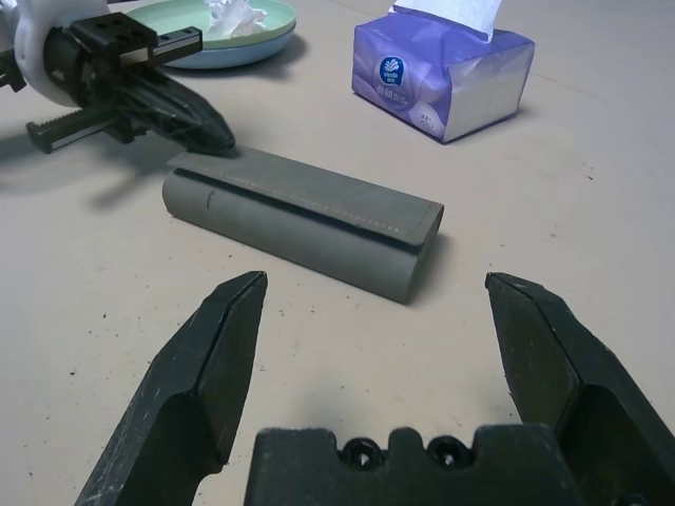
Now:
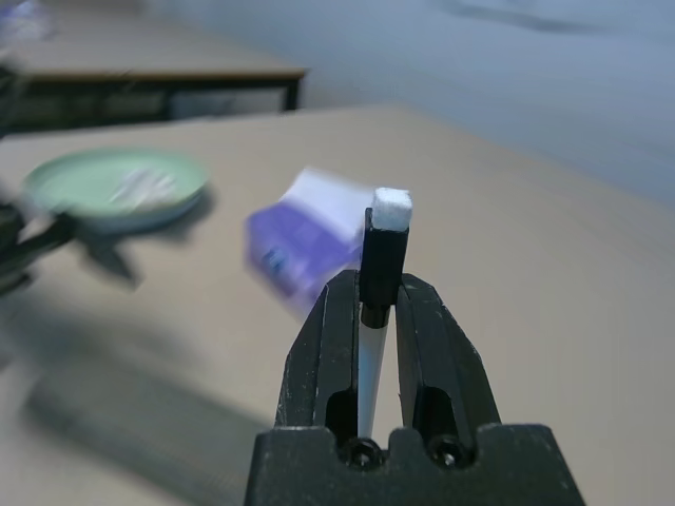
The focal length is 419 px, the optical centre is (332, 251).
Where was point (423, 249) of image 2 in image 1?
[546, 80]
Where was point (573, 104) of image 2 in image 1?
out of view
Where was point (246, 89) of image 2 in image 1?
out of view
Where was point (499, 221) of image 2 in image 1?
[634, 56]
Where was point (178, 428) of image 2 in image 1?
[320, 201]
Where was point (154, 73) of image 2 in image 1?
out of view
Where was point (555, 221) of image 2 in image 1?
out of view
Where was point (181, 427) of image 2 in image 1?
[323, 200]
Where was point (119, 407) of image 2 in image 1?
[256, 184]
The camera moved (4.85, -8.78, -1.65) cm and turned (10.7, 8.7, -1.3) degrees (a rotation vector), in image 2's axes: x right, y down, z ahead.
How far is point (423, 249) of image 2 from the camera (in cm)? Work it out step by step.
In image 1: (546, 80)
Lens distortion: small
Corrected for the turn = (546, 80) rotated by (-10.7, -8.7, 1.3) degrees = (465, 177)
Parallax in y = 177 − 249 = -72 px
Pixels from centre = 177 − 251 = -74 px
Depth = (focal length × move down − pixels from centre × move ahead) ÷ parallax = (419 × (-8.78) − (-74) × (-1.65)) ÷ (-72) = (-3678.82 − 122.1) ÷ (-72) = -3800.92 ÷ (-72) = 52.8 cm
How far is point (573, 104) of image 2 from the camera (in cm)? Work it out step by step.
In image 1: out of view, so can't triangulate
Estimated depth ≈ 125.0 cm
